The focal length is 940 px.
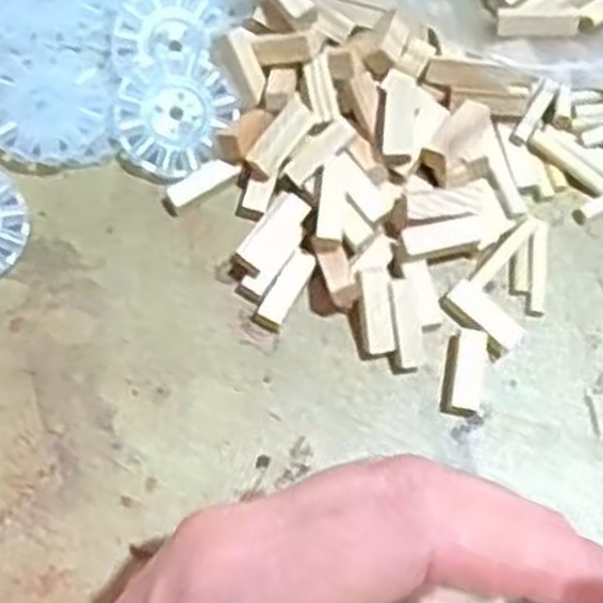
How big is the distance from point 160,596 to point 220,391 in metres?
0.096

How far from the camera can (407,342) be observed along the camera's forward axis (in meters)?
0.282

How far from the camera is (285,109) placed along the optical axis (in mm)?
296

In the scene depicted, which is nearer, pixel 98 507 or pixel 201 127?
pixel 98 507

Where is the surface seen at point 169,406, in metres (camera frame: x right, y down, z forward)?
(-0.039, 0.031, 0.280)

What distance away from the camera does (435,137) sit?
29.3 cm

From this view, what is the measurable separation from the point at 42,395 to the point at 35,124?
3.41 inches

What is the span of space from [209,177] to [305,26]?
5.7 cm

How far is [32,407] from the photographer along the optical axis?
10.89 inches

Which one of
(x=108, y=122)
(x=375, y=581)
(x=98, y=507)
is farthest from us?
(x=108, y=122)

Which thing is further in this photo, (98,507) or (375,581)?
(98,507)

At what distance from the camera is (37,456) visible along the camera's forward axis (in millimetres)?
273

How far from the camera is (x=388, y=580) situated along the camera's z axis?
18.5 cm

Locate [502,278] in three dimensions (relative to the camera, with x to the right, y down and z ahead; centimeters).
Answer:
(6.3, -0.7, 29.9)

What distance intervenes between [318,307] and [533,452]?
0.077 m

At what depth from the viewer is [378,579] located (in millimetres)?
185

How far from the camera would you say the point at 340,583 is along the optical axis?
0.607 ft

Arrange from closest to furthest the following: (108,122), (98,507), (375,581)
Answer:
(375,581) < (98,507) < (108,122)

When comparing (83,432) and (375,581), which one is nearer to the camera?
(375,581)

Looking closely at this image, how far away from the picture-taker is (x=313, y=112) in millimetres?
297

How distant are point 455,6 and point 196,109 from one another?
0.328 ft

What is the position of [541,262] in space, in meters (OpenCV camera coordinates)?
(0.075, -0.012, 0.298)

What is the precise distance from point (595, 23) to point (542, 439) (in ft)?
0.466
